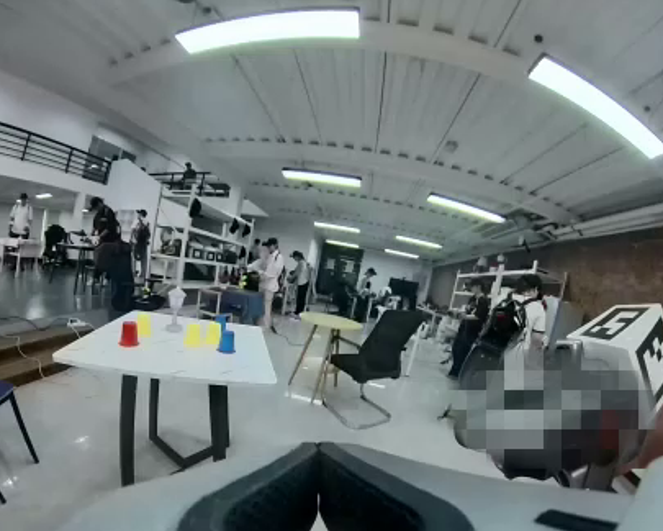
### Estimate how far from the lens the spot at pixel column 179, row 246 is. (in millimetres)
About 3078 millimetres.

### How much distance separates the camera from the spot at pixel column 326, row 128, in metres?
About 3.094 metres.

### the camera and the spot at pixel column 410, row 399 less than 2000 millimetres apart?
No.

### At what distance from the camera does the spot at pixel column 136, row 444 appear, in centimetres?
About 91.3 centimetres.

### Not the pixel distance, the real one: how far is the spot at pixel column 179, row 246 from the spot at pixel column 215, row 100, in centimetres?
About 189.3 centimetres.

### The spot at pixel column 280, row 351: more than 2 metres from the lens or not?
Yes.

